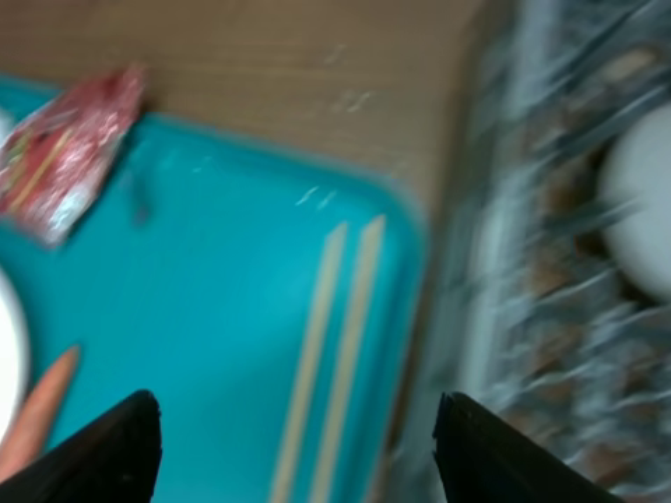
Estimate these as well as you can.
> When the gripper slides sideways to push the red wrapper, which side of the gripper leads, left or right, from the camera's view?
left
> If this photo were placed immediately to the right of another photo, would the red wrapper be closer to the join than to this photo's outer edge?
yes
